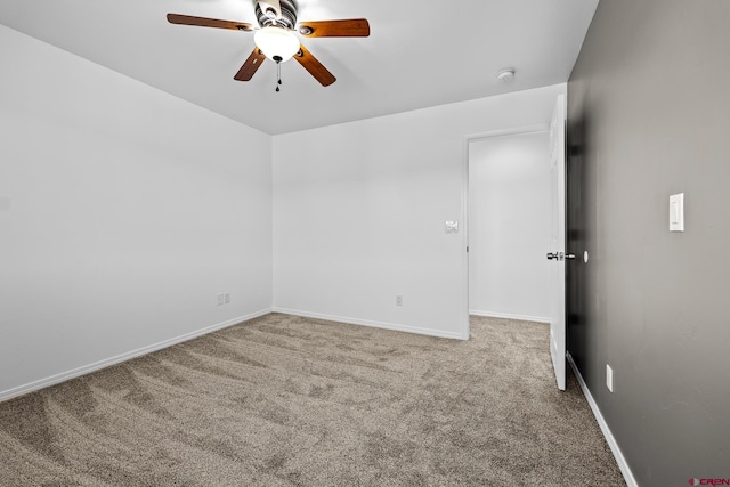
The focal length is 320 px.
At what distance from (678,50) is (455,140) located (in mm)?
2402

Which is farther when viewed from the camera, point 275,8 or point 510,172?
point 510,172

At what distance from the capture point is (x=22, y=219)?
225cm

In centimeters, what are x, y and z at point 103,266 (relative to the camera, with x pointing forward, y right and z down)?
(270, -220, 19)

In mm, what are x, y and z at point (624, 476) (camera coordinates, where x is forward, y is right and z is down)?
(1434, 1157, 1038)

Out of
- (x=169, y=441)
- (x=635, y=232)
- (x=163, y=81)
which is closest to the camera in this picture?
(x=635, y=232)

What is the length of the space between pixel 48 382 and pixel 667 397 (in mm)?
3633

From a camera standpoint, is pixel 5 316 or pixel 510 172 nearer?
pixel 5 316

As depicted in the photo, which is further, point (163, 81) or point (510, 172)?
point (510, 172)

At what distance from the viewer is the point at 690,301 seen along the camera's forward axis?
0.98 metres

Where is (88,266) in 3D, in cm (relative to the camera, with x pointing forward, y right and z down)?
(260, -224, 18)

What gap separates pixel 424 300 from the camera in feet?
11.8

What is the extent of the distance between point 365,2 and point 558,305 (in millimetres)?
2352

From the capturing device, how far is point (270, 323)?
398cm

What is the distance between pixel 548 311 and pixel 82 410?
4.50 m

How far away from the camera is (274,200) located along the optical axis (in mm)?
4516

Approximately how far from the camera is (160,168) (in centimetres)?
313

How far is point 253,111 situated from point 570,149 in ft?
10.5

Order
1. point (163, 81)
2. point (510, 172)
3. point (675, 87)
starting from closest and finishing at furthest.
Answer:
point (675, 87) < point (163, 81) < point (510, 172)

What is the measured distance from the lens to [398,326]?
12.2 feet

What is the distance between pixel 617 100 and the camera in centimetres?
159

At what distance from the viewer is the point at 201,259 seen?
139 inches

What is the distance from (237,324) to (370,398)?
237cm
